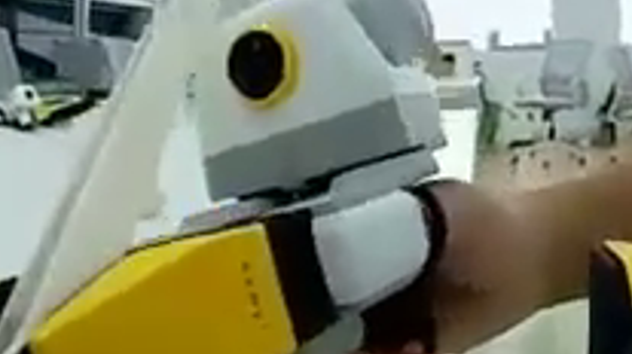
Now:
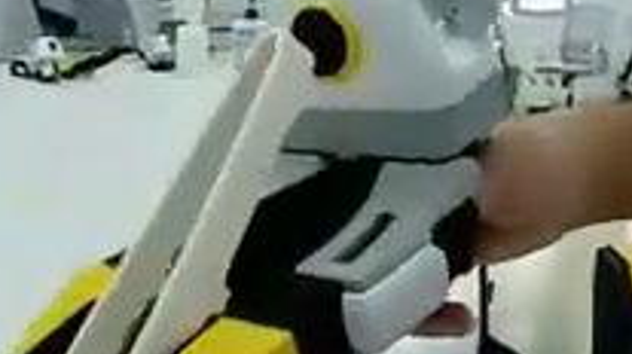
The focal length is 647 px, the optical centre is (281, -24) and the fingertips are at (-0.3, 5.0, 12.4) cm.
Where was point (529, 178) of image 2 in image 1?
[489, 239]
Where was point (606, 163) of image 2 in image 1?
[567, 227]
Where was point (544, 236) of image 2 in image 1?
[509, 314]
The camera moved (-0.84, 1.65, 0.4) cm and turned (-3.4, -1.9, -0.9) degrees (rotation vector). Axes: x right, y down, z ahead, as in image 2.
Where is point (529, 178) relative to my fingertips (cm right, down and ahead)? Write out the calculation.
Match in image 1: (489, 239)
Lens distortion: too large to triangulate
Estimated depth ≈ 22.7 cm
Right of the camera ≈ 9.6 cm
Down from the camera ≈ 7.8 cm
Offset = (right, down, depth) - fingertips = (9.6, 7.8, 22.7) - (-0.3, 5.0, 12.4) = (9.9, 2.8, 10.3) cm
Would the fingertips close on that exact spot? no
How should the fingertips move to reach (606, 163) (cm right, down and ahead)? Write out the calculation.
Match in image 1: (567, 227)
Lens distortion: too large to triangulate
Estimated depth ≈ 24.5 cm
Right of the camera ≈ 14.0 cm
Down from the camera ≈ 8.1 cm
Offset = (right, down, depth) - fingertips = (14.0, 8.1, 24.5) - (-0.3, 5.0, 12.4) = (14.3, 3.1, 12.1) cm
Would the fingertips close on that exact spot? no
